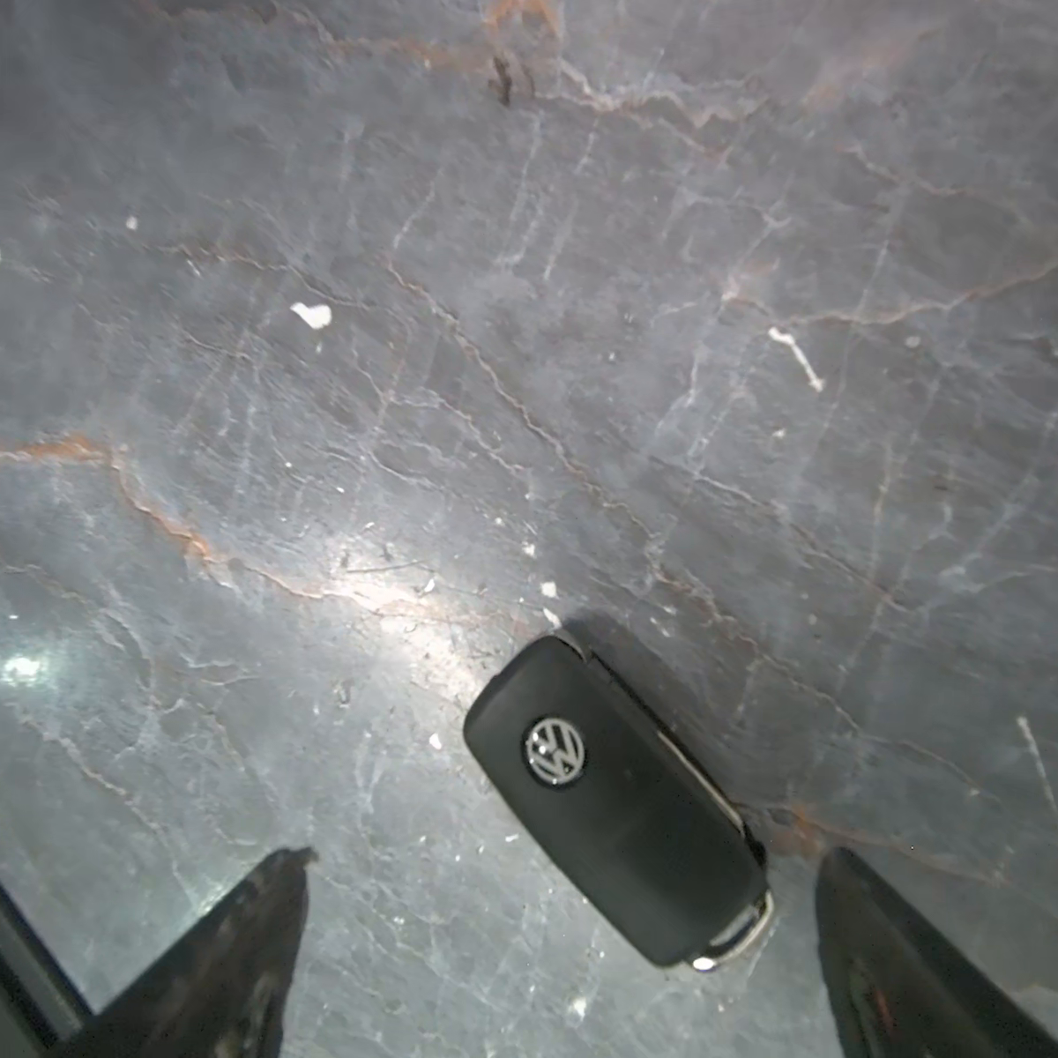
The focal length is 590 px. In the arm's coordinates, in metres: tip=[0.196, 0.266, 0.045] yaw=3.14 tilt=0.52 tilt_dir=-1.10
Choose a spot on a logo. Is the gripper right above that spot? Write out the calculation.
Logo: at (553, 740)
Going straight down, the gripper lands at: (593, 805)
Error right in the picture: about -0.008 m
Error up in the picture: about 0.011 m
Picture right, in the arm's axes = (cos(yaw), sin(yaw)) = (cos(3.14), sin(3.14)) = (-1.000, 0.002)
Picture up, in the arm's axes = (-sin(yaw), cos(yaw)) = (-0.002, -1.000)
Move = error right * picture right + error up * picture up = -0.008 * (-1.000, 0.002) + 0.011 * (-0.002, -1.000) = (0.008, -0.011) m
New position = tip + move = (0.196, 0.266) + (0.008, -0.011) = (0.204, 0.255) m
Distance to move = sqrt(0.008^2 + (-0.011)^2) = 0.014 m
Lined up (within 0.02 m)? 0.014 < 0.02, so yes
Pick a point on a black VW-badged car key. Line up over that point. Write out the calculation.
Black VW-badged car key: at (635, 824)
Going straight down, the gripper lands at: (593, 805)
Error right in the picture: about 0.008 m
Error up in the picture: about -0.002 m
Picture right, in the arm's axes = (cos(yaw), sin(yaw)) = (cos(3.14), sin(3.14)) = (-1.000, 0.002)
Picture up, in the arm's axes = (-sin(yaw), cos(yaw)) = (-0.002, -1.000)
Move = error right * picture right + error up * picture up = 0.008 * (-1.000, 0.002) + (-0.002) * (-0.002, -1.000) = (-0.008, 0.002) m
New position = tip + move = (0.196, 0.266) + (-0.008, 0.002) = (0.188, 0.268) m
Distance to move = sqrt((-0.008)^2 + 0.002^2) = 0.008 m
Lined up before the move (within 0.02 m)? 0.008 < 0.02, so yes
